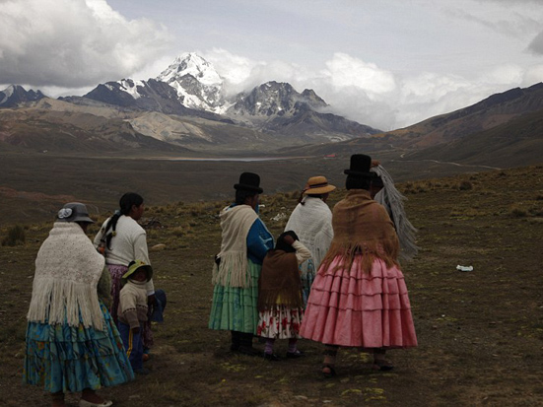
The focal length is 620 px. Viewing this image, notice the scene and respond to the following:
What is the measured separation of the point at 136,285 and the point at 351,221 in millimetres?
2405

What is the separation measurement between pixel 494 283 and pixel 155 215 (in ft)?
64.0

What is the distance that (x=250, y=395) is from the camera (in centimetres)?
593

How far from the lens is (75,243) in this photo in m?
5.47

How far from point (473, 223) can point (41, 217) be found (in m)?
42.3

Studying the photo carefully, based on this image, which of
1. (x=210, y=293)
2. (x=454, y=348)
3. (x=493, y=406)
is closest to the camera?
(x=493, y=406)

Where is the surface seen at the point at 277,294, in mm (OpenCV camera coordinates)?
(67, 1048, 7119)

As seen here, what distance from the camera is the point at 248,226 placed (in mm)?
7233

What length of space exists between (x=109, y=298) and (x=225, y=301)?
5.98 feet

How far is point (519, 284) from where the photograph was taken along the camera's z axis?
11208mm

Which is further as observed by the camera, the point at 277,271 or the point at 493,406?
the point at 277,271

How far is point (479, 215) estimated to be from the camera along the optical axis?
70.0ft

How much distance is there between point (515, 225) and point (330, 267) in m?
14.2

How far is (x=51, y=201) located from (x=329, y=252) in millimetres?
63749

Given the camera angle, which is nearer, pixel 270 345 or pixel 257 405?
pixel 257 405

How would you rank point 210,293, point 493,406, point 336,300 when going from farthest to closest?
point 210,293, point 336,300, point 493,406

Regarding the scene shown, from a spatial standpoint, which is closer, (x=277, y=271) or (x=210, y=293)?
(x=277, y=271)

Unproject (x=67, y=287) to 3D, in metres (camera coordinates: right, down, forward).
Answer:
(-1.82, 0.75, 5.45)

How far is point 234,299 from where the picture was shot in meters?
7.27

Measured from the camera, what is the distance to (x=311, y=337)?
6376 mm

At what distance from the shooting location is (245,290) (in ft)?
23.9

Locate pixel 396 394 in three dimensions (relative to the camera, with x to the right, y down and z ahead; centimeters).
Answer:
(116, 178, 577)

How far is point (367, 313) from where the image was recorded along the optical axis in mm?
6134
